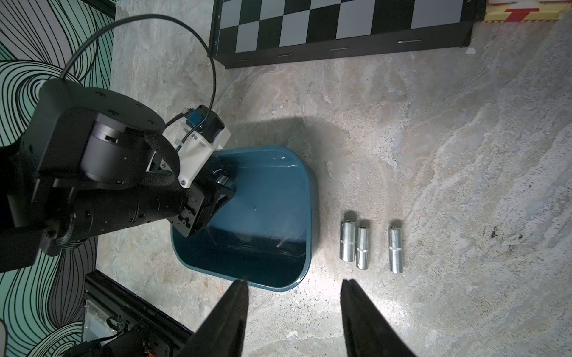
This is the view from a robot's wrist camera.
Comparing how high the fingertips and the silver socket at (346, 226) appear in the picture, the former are lower.
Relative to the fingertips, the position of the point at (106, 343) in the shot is lower.
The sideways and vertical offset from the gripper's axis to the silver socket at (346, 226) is 6.8 centimeters right and 7.5 centimeters down.
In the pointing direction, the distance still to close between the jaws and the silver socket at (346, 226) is 13.5 centimeters.
